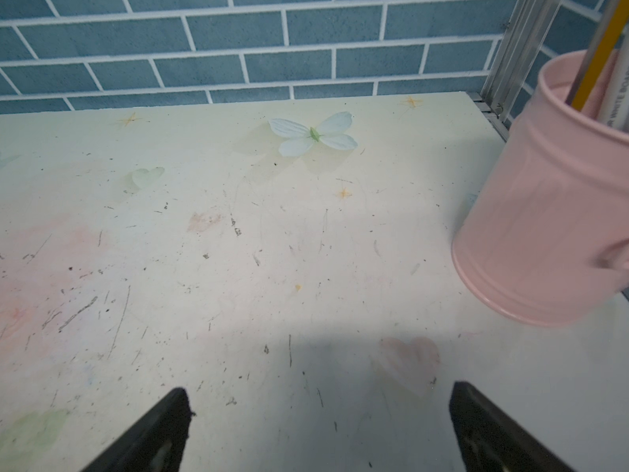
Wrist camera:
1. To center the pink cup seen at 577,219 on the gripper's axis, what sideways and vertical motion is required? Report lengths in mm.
117 millimeters right, 44 millimeters up.
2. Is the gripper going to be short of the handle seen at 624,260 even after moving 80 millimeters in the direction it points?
No.
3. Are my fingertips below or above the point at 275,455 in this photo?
Above.
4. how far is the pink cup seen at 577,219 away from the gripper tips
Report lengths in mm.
Around 134 millimeters.
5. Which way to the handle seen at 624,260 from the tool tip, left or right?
Right.
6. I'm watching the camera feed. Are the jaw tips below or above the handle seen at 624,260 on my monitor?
Below.
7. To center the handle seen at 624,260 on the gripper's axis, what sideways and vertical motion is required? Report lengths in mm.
130 millimeters right, 32 millimeters up.
